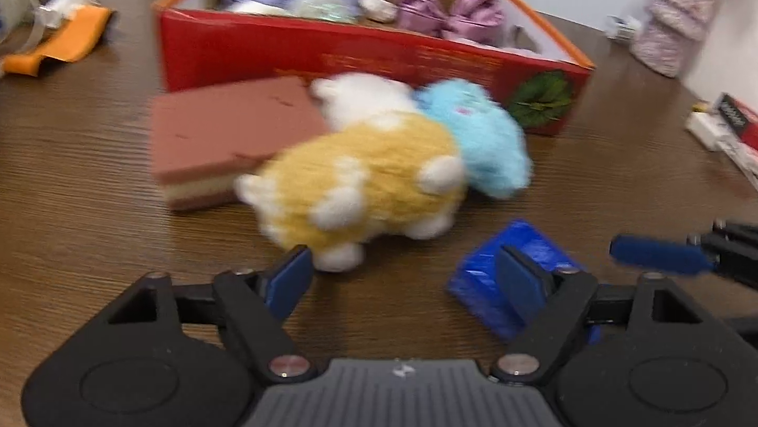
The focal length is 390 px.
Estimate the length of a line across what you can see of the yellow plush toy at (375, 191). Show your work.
Real size ~ 7.7 cm
Edge pixels: (311, 141), (433, 237)
Apparent size = sqrt((433 - 311)**2 + (237 - 141)**2) = 155 px
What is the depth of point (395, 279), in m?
0.187
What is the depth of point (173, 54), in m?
0.225
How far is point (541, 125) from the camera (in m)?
0.315
